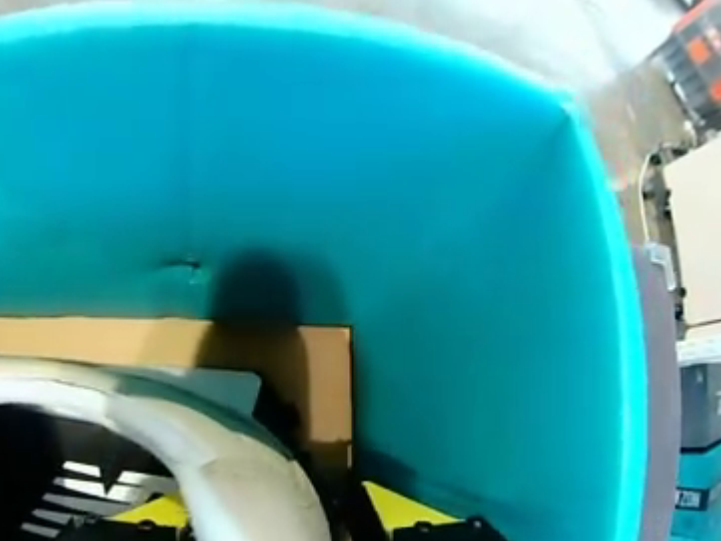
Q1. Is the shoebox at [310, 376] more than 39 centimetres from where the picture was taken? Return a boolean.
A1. false

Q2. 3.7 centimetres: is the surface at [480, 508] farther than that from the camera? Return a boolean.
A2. true

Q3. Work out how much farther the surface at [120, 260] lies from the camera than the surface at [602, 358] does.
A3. 4.2 centimetres

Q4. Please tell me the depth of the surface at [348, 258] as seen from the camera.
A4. 12.1 centimetres

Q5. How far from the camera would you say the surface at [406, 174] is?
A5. 8.6 centimetres

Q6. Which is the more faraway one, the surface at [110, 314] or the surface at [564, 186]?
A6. the surface at [110, 314]

